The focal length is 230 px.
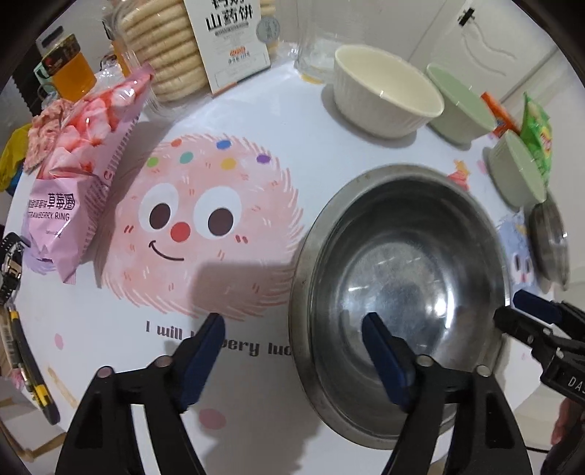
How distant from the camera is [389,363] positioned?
0.076 m

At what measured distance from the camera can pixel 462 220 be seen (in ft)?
0.454

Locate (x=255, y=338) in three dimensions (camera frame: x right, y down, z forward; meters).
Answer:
(-0.026, 0.055, 0.145)

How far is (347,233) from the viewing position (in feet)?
0.430

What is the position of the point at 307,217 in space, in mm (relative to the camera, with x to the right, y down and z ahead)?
(10, -29, 165)

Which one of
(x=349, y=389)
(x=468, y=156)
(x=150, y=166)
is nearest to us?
(x=349, y=389)

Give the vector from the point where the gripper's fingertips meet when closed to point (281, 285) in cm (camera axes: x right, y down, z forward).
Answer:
(-0.8, -1.5, 2.3)

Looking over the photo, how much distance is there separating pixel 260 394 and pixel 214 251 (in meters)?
0.107

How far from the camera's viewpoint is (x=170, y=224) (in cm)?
15.1

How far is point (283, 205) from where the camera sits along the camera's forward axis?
0.165 meters

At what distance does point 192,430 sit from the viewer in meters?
0.123

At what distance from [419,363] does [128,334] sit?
0.186m

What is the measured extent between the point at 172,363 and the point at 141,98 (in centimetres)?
17.3

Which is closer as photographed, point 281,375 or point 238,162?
point 281,375

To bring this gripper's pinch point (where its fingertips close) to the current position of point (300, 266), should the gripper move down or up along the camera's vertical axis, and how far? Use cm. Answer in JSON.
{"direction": "up", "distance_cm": 3.0}

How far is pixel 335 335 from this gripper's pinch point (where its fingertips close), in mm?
36

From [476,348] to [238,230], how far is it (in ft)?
0.708

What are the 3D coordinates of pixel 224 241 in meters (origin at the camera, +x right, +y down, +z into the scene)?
(-0.049, -0.011, 0.154)

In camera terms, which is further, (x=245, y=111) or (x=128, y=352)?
(x=245, y=111)

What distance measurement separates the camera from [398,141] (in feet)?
0.642

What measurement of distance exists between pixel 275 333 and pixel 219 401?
6.8 centimetres

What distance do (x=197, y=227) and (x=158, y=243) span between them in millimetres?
33

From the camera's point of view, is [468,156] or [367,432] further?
[468,156]

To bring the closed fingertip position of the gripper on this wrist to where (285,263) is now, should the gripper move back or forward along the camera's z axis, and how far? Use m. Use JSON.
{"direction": "forward", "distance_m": 0.026}

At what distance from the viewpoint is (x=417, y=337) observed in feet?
0.509

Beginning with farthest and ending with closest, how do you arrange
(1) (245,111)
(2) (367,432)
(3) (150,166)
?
1. (1) (245,111)
2. (3) (150,166)
3. (2) (367,432)

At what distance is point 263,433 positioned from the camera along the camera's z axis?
130 millimetres
